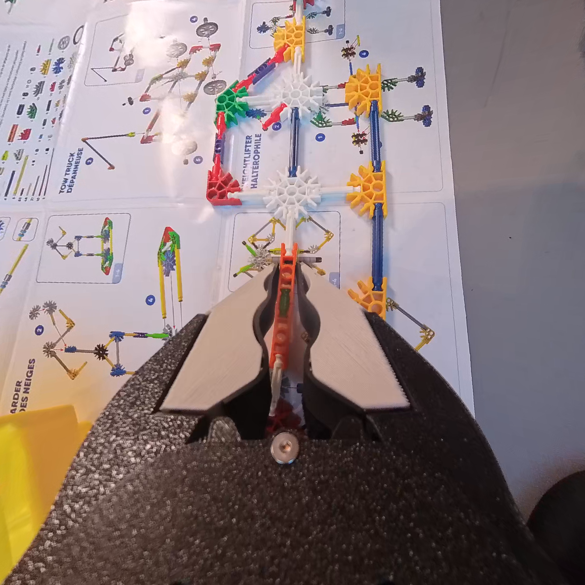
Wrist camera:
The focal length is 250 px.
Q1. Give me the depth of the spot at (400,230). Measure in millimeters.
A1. approximately 151 millimeters

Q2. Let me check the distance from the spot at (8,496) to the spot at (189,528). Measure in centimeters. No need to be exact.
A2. approximately 12 centimeters

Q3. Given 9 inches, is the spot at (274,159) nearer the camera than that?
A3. yep

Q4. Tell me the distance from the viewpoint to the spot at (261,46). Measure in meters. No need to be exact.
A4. approximately 0.19 meters

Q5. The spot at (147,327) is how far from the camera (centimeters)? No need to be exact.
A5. approximately 16 centimeters

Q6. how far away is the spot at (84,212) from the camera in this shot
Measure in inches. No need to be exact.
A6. approximately 7 inches

